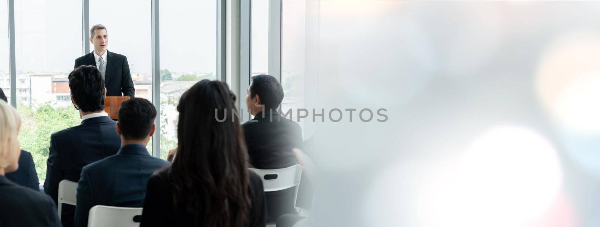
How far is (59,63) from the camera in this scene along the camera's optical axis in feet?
14.8

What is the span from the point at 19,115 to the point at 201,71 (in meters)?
3.76

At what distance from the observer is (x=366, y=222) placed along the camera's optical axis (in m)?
0.81

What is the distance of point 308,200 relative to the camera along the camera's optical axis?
92 cm

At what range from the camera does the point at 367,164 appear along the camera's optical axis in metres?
0.79

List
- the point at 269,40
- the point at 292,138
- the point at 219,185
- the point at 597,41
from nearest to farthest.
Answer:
the point at 597,41 → the point at 219,185 → the point at 292,138 → the point at 269,40

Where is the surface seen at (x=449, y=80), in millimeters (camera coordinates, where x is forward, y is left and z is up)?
(717, -242, 54)

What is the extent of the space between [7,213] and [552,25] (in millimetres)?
1249

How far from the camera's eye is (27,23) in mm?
4383

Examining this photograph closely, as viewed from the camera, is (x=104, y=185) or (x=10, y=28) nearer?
(x=104, y=185)

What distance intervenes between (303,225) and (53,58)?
4056mm

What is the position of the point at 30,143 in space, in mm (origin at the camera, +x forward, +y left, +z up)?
(4570, 2787, -306)

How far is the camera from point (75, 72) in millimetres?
2340

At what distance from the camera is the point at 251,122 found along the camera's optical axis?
2334 millimetres

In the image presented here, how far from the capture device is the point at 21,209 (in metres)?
1.12

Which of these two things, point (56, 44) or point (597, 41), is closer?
point (597, 41)

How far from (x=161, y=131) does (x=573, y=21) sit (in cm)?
496

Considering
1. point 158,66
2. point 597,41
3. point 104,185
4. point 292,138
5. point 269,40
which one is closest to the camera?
point 597,41

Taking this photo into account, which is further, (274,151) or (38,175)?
(38,175)

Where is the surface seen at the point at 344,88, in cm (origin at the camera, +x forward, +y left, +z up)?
(79, -8, 5)

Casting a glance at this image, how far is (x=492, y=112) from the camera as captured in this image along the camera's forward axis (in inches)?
27.5

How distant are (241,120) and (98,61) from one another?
4.80 feet

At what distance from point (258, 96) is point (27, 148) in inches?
130
